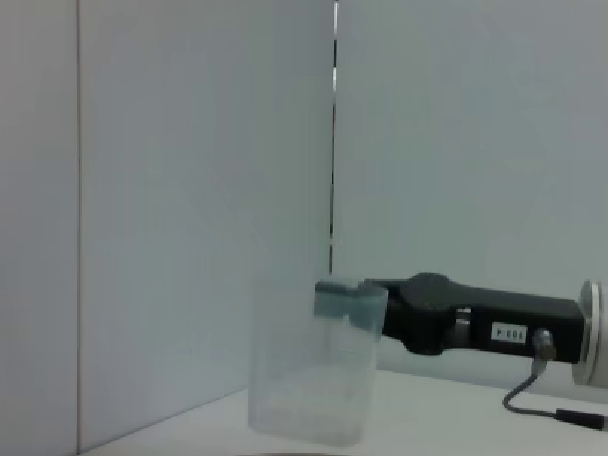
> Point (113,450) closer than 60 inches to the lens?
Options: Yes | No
Yes
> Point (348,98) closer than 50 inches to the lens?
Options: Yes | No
Yes
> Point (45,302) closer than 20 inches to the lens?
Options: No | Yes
No
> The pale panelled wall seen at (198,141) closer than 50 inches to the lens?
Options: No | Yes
Yes
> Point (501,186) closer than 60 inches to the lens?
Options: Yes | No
Yes
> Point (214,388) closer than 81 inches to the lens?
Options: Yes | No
Yes
